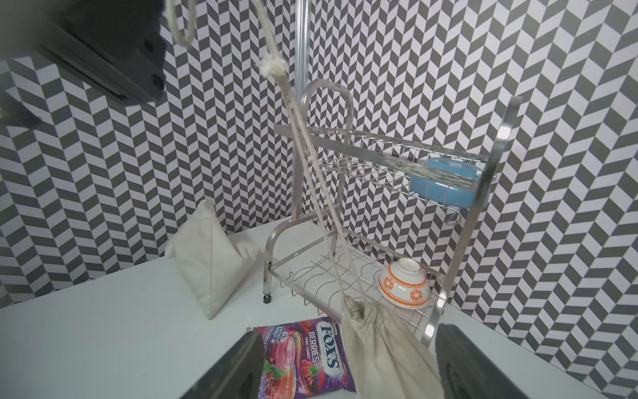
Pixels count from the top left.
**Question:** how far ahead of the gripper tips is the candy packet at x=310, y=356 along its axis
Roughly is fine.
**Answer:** around 16cm

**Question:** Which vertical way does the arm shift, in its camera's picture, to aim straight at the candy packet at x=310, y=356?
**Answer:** down

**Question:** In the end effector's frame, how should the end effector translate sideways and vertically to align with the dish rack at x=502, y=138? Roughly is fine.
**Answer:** right 18cm and up 4cm

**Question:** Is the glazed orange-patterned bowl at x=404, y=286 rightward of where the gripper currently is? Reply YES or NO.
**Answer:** YES

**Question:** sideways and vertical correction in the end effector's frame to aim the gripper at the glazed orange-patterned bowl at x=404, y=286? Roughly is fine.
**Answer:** right 14cm and down 25cm

